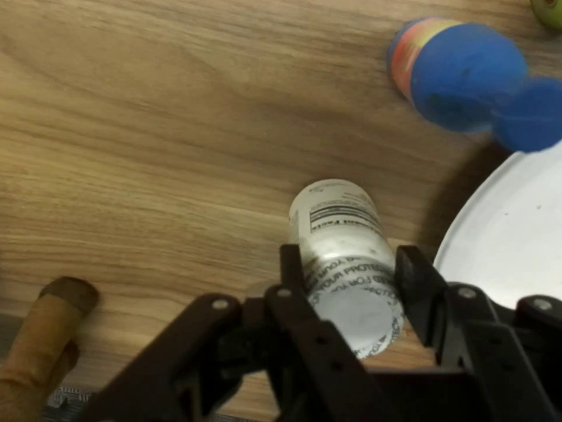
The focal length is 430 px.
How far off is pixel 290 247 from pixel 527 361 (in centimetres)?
8.6

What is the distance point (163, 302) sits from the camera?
0.876ft

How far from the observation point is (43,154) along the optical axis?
0.739ft

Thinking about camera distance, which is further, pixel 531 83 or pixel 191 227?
pixel 191 227

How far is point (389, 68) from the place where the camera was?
0.636 feet

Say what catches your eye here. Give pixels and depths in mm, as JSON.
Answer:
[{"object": "supplement bottle", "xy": [342, 234], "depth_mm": 173}]

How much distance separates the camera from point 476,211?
0.21 meters

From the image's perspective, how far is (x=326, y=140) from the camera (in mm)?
215

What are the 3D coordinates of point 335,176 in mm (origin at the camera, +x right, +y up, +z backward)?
(28, 18, -223)

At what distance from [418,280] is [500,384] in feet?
0.21

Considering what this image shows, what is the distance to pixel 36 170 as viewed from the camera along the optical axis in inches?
9.04

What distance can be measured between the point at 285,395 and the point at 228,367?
0.062 ft

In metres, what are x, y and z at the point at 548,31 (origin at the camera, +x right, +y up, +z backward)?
(0.115, 0.077, -0.188)

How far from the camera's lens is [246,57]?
19.9 centimetres

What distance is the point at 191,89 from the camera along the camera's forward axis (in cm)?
20.6

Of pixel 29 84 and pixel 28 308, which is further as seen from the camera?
pixel 28 308

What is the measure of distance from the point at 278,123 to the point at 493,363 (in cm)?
15.0

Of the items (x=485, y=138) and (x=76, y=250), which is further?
(x=76, y=250)
